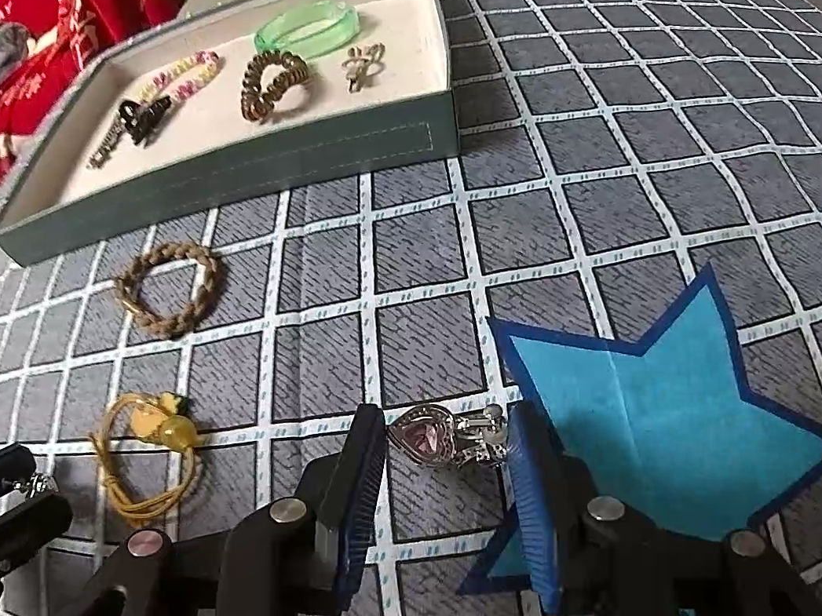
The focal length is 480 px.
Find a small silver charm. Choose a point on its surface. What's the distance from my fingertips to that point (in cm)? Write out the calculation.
Where the fingertips would meet: pixel (447, 431), depth ≈ 12.9 cm
Small silver charm: pixel (436, 436), depth ≈ 12.8 cm
Forward = object depth - fingertip depth = 12.8 - 12.9 = -0.1 cm
Right of the fingertips ≈ -0.3 cm
Down from the fingertips ≈ 0.1 cm
Straight-line distance = √(forward² + right² + down²) = √((-0.1)² + (-0.3)² + 0.1²) = 0.3 cm
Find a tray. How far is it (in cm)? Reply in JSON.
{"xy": [323, 132], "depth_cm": 18.7}
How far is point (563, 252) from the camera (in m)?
0.174
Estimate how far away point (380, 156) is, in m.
0.203
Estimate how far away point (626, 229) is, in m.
0.175
